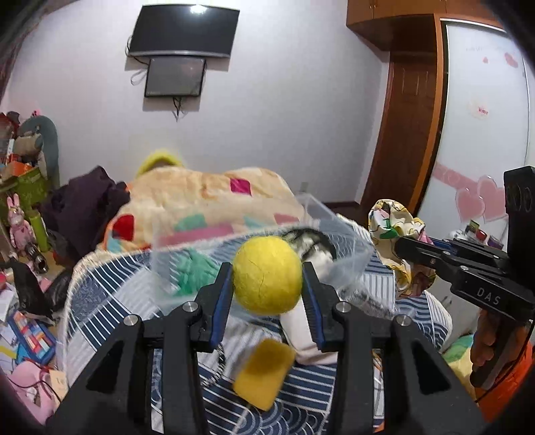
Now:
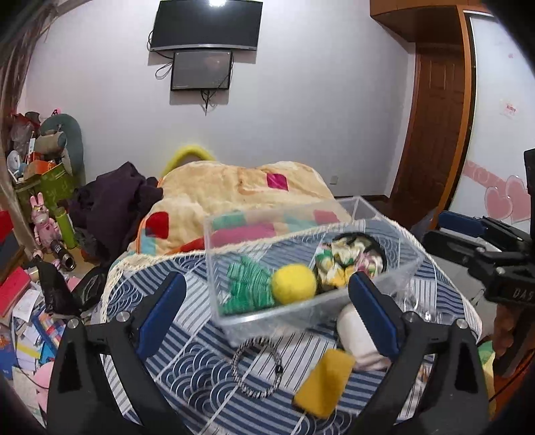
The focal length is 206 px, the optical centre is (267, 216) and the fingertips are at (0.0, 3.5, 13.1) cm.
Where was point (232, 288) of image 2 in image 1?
[179, 280]
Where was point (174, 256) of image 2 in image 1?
[133, 253]
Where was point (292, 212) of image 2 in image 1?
[253, 215]
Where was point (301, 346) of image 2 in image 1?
[244, 338]
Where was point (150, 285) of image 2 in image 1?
[111, 280]
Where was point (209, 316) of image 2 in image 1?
[158, 306]
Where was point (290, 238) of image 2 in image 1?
[242, 236]
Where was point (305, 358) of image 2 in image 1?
[247, 348]
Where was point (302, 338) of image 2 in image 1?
[245, 330]
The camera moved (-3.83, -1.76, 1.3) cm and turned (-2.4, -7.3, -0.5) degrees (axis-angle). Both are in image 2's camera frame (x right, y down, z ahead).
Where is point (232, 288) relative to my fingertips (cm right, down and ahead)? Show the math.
Match in image 1: (179, 280)
Lens distortion: too large to triangulate
Depth by eye ≈ 23.5 cm
Right of the camera ≈ -4.3 cm
Down from the camera ≈ 8.7 cm
From the fingertips = (right, down, depth) − fingertips = (-4.3, 8.7, 23.5) − (0.0, 3.5, 13.1) = (-4.3, 5.2, 10.4) cm
If I closed now, would that point be between the fingertips? no
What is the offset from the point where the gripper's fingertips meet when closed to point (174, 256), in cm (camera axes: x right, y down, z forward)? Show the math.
Match in image 1: (133, 253)
Lens distortion: too large to triangulate
Depth by eye ≈ 31.0 cm
Right of the camera ≈ -15.3 cm
Down from the camera ≈ 6.5 cm
From the fingertips = (right, down, depth) − fingertips = (-15.3, 6.5, 31.0) − (0.0, 3.5, 13.1) = (-15.3, 3.0, 17.9) cm
If I closed now, would that point be between the fingertips? no
